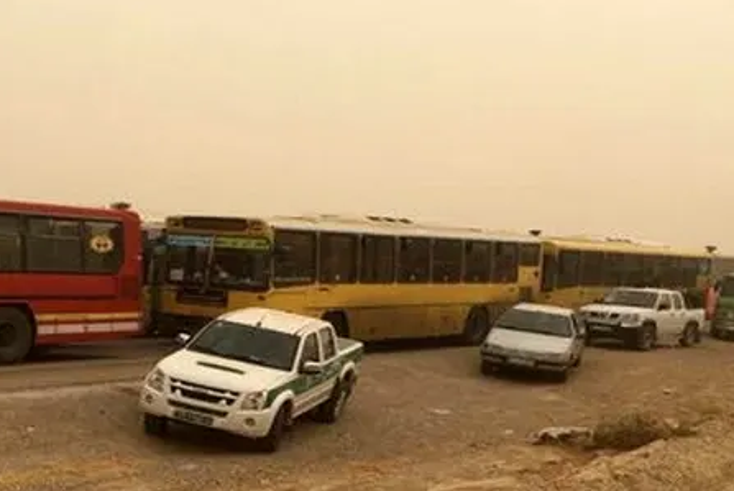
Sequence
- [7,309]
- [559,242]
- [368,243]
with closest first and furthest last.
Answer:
[7,309], [368,243], [559,242]

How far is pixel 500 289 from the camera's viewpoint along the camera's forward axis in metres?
31.5

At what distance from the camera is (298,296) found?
23181 mm

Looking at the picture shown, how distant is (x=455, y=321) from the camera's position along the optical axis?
1158 inches

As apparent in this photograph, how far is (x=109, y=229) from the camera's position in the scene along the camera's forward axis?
22.1 metres

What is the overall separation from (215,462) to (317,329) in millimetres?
3452

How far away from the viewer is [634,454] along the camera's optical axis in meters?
14.9

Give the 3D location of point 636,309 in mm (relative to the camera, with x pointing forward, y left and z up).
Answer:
(30969, -7399, -1803)

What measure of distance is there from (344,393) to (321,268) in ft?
23.5

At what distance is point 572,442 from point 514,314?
304 inches

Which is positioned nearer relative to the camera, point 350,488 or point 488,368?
point 350,488

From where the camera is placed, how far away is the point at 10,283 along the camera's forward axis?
20.2m

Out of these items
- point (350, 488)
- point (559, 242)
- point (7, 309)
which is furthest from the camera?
point (559, 242)

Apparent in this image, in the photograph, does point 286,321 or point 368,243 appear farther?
point 368,243

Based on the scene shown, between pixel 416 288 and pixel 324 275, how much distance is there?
401 centimetres

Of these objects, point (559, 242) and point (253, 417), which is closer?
point (253, 417)

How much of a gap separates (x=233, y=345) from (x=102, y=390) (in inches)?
117

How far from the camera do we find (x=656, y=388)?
77.2ft

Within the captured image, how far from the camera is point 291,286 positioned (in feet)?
75.5

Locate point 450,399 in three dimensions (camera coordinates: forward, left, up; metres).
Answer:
(19.87, -1.51, -2.79)

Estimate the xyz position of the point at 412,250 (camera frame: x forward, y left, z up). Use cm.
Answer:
(2744, -112, -14)

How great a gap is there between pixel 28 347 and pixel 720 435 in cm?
1249

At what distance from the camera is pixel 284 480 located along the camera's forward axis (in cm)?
1286
